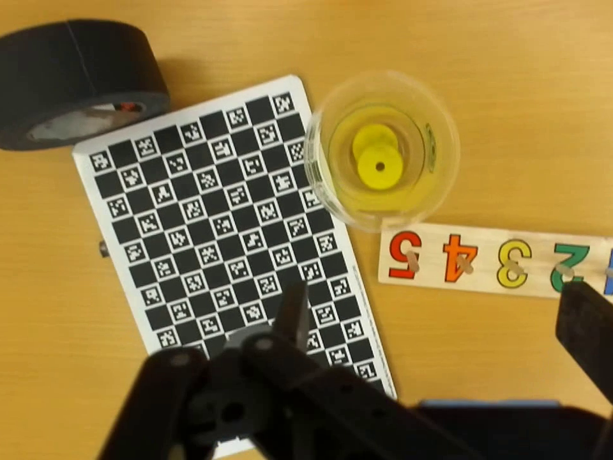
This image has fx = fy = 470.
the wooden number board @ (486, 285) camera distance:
38 centimeters
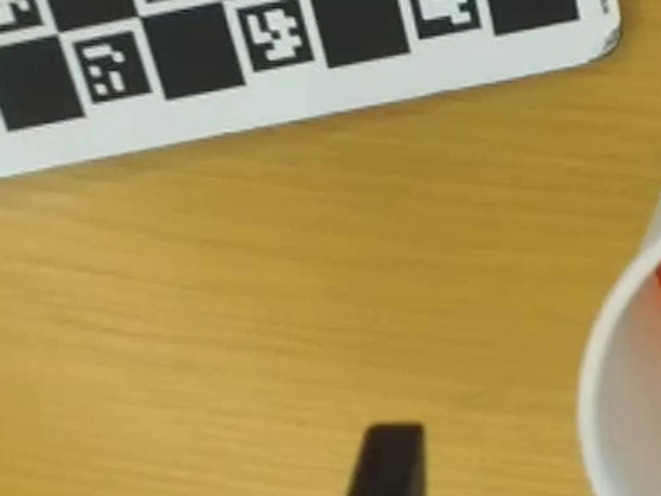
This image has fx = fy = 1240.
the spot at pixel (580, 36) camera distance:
28 centimeters
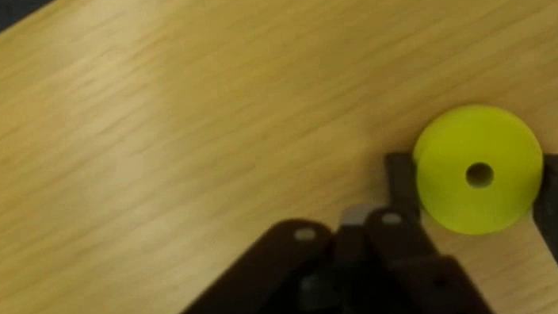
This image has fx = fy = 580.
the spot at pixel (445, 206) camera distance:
16 centimeters
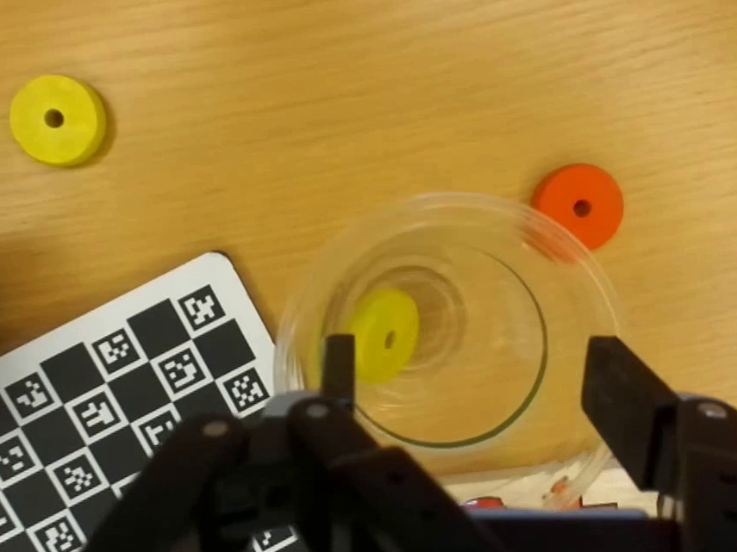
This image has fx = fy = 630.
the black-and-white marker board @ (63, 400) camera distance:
26 centimeters
